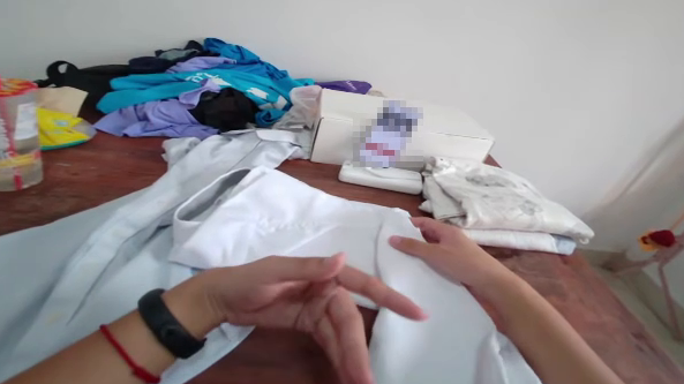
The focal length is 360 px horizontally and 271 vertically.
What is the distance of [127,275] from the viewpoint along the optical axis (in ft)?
1.275

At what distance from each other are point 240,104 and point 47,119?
12.24 inches

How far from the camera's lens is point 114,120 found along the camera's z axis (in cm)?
67.0

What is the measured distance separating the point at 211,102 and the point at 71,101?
227 mm

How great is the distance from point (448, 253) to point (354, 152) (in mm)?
309

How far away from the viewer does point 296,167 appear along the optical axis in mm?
666

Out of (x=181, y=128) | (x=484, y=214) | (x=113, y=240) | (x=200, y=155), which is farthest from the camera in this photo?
(x=181, y=128)

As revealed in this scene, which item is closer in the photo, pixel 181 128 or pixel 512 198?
pixel 512 198

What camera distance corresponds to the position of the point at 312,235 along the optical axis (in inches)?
18.27

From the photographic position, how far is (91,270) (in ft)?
1.279

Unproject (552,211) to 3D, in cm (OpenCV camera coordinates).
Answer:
(31.2, 3.7, 52.8)

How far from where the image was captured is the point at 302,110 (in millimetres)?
763

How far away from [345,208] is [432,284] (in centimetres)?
17.3

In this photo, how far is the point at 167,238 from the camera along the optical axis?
0.445 m

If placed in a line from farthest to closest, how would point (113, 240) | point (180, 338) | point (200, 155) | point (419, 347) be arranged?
point (200, 155), point (113, 240), point (419, 347), point (180, 338)

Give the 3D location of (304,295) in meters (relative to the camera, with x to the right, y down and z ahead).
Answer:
(-0.027, 0.103, 0.308)

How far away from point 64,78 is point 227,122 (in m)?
0.368

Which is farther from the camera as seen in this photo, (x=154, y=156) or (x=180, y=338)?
(x=154, y=156)

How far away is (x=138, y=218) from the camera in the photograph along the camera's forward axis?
0.436 m

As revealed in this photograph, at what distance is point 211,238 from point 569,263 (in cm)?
50.2

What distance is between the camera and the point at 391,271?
0.429 m

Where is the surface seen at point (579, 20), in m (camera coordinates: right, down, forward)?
(0.699, -0.650, 0.892)
